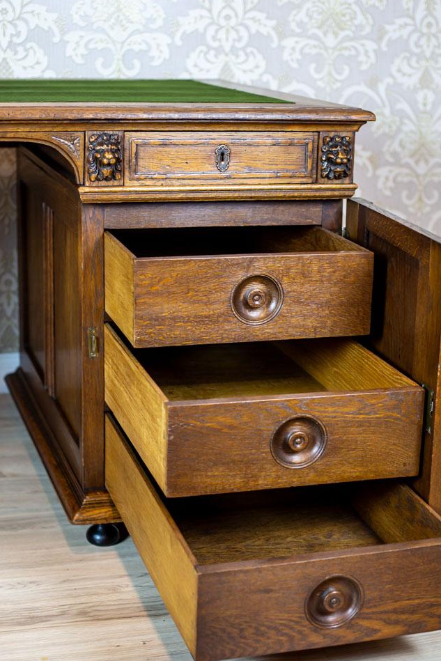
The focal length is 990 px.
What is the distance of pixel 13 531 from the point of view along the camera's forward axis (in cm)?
159

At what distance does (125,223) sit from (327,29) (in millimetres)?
1041

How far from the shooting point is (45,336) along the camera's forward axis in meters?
1.82

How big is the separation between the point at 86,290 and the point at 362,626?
631 millimetres

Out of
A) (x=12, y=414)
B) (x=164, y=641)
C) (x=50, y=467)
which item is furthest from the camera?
(x=12, y=414)

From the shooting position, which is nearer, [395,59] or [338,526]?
[338,526]

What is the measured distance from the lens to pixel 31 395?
2051 mm

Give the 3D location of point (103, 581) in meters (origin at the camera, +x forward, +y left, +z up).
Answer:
(1.44, 0.17, -0.37)

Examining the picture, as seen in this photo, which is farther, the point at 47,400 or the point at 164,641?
the point at 47,400

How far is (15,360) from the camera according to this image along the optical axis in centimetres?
229

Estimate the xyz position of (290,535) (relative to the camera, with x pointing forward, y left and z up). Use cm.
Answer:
(141, -10, -29)

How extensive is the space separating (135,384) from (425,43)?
4.59ft

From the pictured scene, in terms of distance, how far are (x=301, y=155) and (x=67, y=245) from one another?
403 millimetres

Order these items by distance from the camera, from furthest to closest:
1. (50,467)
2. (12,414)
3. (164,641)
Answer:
(12,414)
(50,467)
(164,641)

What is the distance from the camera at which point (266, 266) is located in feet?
4.26

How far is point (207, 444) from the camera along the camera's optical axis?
1172mm

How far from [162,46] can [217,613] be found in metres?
1.45

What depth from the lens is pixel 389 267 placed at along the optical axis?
137 centimetres

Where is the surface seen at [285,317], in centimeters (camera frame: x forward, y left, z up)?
(133, -9, 2)

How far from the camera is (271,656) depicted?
1.25m

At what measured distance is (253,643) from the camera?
111 centimetres

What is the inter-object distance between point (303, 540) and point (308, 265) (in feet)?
1.29
